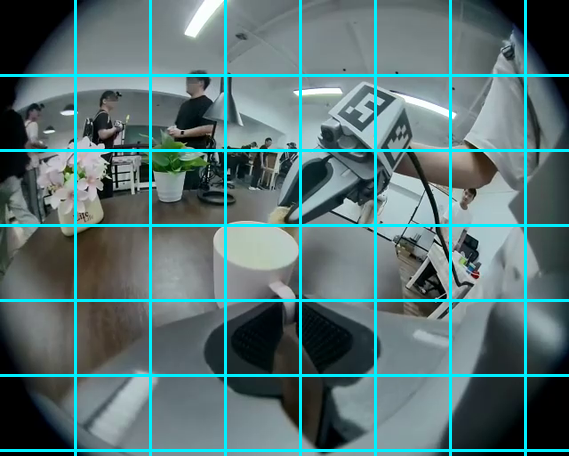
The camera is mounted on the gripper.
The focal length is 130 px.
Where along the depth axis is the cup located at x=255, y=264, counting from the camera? That's 4.3 inches.
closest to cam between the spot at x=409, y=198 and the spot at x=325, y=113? Looks like the spot at x=409, y=198.
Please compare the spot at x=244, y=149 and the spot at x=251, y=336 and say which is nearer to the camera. The spot at x=251, y=336 is nearer the lens.
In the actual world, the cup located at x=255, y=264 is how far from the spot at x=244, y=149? That's roughly 175.4 inches.
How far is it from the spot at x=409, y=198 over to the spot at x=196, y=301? approx 153.3 inches
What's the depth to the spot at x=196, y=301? Roughly 5.3 inches.
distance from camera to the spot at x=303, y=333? I'd say 3.6 inches.
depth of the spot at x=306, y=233 It's 16.2 inches away.
